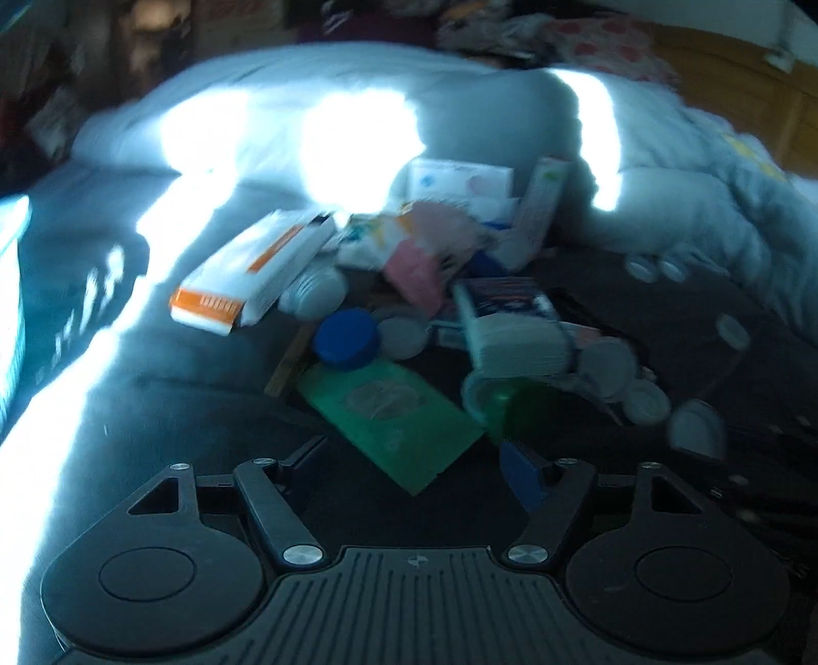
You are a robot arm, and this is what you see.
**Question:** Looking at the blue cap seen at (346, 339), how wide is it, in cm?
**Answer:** It's about 3.9 cm across.

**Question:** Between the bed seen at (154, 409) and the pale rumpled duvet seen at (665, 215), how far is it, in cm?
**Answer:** The distance is about 50.6 cm.

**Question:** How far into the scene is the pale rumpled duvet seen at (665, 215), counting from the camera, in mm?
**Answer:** 362 mm from the camera.

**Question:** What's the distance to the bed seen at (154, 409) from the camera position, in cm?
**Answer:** 17.0 cm.

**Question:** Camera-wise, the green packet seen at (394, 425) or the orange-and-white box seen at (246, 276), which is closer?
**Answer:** The green packet is closest.

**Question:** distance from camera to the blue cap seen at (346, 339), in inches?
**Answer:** Estimated at 8.3 in.

